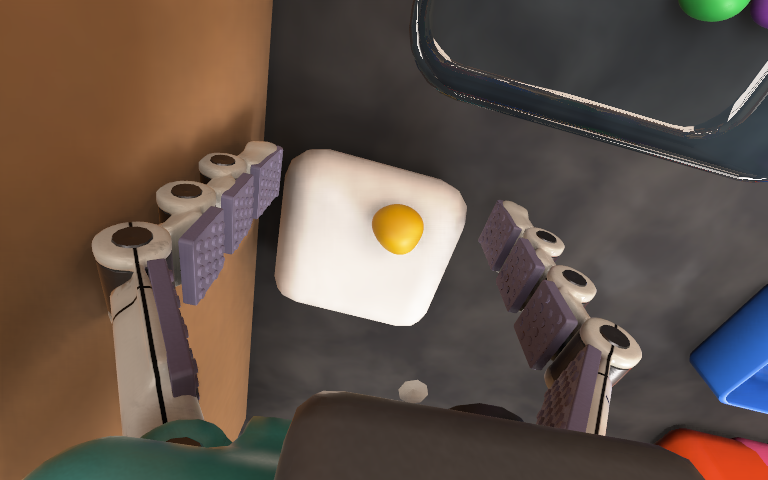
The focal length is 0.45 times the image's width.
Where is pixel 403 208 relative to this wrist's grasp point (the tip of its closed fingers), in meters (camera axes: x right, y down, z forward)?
(0.007, 0.001, -0.005)

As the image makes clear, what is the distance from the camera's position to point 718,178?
0.172 m

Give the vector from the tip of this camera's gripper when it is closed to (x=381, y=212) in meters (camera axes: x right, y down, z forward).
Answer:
(-0.002, 0.003, -0.004)

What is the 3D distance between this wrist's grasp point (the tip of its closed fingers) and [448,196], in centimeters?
3.1

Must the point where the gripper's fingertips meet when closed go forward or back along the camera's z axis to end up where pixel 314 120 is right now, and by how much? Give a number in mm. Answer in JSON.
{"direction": "forward", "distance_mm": 24}

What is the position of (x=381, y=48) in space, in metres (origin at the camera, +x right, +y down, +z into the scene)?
(-0.001, -0.082, 0.154)

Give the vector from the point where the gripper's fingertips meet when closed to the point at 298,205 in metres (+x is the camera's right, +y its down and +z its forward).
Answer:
(-0.039, -0.002, 0.012)

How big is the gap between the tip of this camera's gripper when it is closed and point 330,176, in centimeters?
2.9

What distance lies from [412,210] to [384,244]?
18 mm

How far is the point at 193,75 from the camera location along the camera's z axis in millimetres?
102

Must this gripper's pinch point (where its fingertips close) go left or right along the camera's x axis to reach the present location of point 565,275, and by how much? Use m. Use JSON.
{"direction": "right", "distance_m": 0.057}

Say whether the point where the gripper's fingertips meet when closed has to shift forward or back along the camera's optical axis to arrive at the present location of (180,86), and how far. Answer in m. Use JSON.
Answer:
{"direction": "back", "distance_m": 0.052}

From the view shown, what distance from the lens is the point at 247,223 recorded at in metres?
0.124

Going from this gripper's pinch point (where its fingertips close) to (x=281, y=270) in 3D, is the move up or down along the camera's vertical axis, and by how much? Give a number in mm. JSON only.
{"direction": "down", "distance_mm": 30}

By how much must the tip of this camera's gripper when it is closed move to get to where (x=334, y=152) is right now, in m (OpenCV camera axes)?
(-0.024, -0.026, 0.015)

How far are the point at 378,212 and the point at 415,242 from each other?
1.9 centimetres

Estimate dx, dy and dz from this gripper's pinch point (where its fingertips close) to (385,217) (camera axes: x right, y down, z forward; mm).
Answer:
(0, 5, -7)

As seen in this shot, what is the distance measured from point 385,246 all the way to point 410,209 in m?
0.018

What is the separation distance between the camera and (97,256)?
2.98 inches

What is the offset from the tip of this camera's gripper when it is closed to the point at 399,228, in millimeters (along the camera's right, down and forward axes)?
(5, 9, -9)
